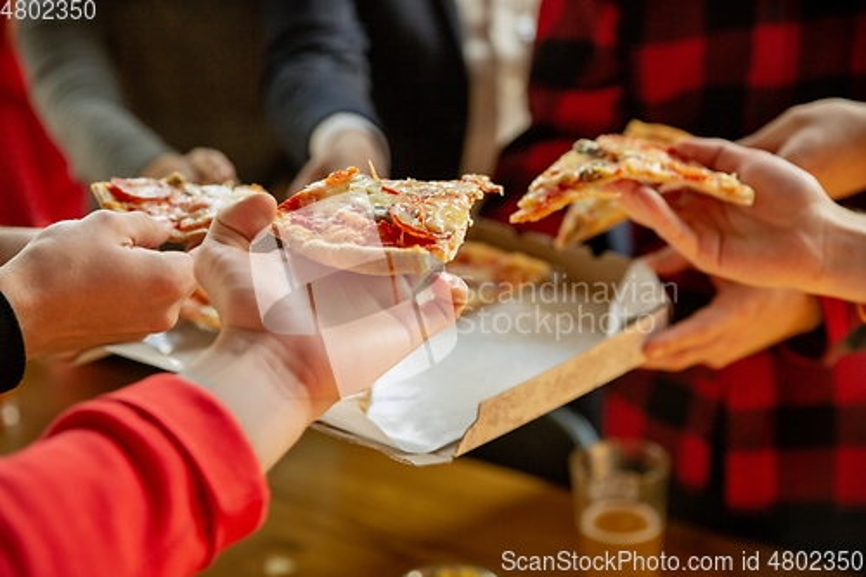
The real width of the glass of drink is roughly 6.8 cm.
